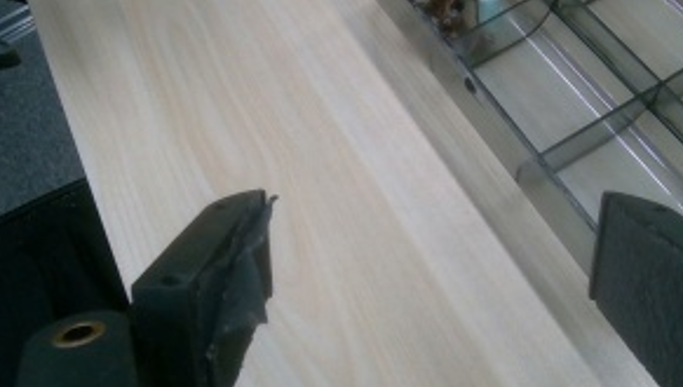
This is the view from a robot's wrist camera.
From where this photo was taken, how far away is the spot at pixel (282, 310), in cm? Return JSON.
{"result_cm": 19.9}
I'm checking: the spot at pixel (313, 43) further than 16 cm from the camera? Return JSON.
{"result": true}
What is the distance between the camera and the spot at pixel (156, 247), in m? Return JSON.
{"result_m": 0.222}
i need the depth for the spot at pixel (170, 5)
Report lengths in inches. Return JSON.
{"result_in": 10.7}
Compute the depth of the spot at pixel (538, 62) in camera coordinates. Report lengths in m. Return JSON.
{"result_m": 0.211}
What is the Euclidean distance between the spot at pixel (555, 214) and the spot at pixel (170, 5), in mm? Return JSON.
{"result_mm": 221}
